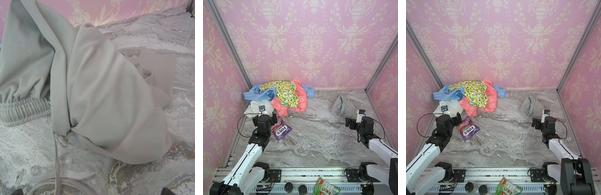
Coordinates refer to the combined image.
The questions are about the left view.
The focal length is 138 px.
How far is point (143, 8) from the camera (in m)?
0.390
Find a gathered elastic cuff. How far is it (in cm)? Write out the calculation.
Position in the image: (23, 113)
Endpoints: (22, 99), (27, 121)
Size in the image = sqrt((27 - 22)**2 + (121 - 99)**2) = 23 px
True size ~ 3.1 cm
Distance from the camera = focal length * true size / size in the image = 138 * 3.1 / 23 = 18.6 cm
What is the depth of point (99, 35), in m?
0.173
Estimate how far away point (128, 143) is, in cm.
15.3
